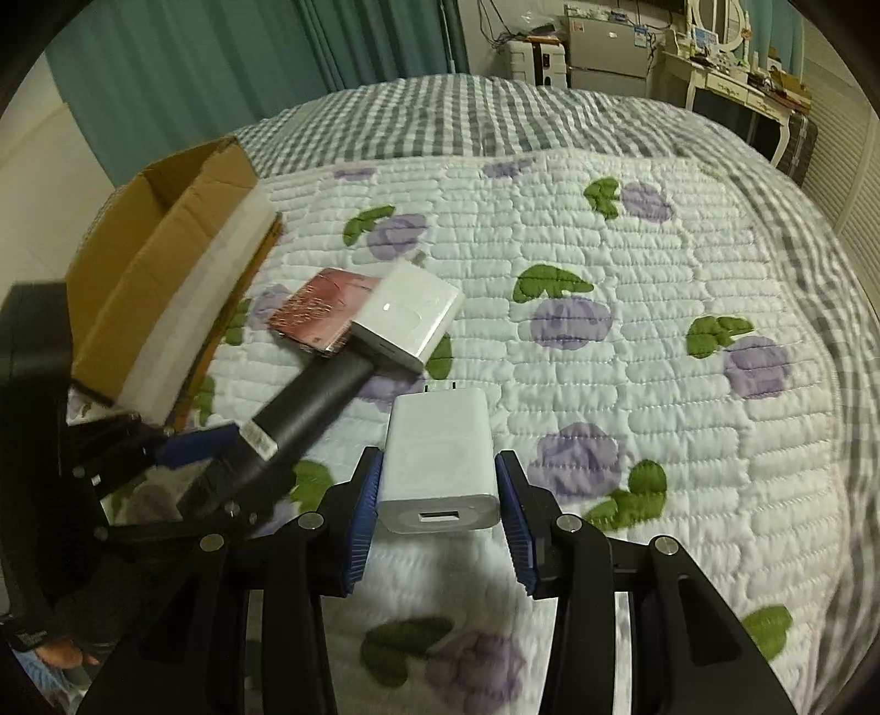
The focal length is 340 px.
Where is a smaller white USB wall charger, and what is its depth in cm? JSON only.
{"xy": [438, 482], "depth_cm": 9.9}
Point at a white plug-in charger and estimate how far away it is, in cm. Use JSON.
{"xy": [411, 308], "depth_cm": 17.9}
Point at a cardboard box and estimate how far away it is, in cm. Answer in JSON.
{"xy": [157, 267], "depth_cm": 15.0}
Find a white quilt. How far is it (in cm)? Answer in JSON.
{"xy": [588, 264], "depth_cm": 19.5}
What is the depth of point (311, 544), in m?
0.068
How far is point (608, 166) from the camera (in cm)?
21.2
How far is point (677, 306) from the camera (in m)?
0.162
